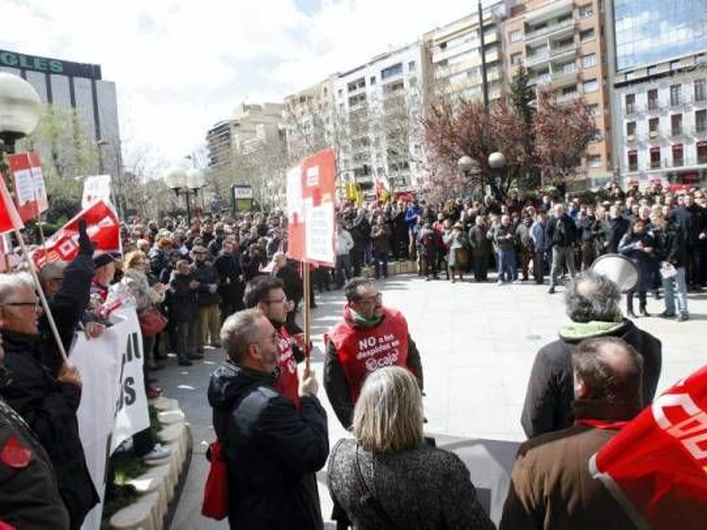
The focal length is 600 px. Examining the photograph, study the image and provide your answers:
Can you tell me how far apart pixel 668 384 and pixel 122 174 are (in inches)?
1461

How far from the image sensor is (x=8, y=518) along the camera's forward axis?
6.20 feet

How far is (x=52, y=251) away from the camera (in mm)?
5321

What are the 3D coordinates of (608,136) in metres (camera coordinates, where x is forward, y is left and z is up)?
(67.97, -28.89, 14.59)

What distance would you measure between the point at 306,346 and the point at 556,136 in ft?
107

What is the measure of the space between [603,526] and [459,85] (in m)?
74.2

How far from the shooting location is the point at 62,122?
51079 millimetres

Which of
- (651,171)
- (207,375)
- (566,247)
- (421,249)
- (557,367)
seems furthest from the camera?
(651,171)

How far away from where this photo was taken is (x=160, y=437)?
5.06 meters

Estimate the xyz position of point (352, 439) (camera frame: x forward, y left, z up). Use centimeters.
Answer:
(243, 1, -70)

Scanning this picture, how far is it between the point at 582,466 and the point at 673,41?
7403 centimetres

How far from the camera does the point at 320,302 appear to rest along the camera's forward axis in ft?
46.2

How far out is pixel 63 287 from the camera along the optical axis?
11.6 ft

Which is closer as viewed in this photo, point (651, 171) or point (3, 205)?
point (3, 205)

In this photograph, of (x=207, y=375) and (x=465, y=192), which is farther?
(x=465, y=192)

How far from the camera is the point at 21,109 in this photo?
5863 millimetres

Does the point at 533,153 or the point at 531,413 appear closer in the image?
the point at 531,413

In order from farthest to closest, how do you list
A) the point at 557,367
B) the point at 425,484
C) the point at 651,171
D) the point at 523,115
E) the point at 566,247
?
the point at 651,171
the point at 523,115
the point at 566,247
the point at 557,367
the point at 425,484

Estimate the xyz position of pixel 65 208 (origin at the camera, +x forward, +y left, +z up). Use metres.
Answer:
(39.04, 18.51, 3.66)

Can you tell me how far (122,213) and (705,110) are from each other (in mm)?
56564

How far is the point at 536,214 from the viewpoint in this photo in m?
15.1

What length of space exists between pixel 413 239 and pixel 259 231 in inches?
182

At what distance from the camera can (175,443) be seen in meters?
5.00
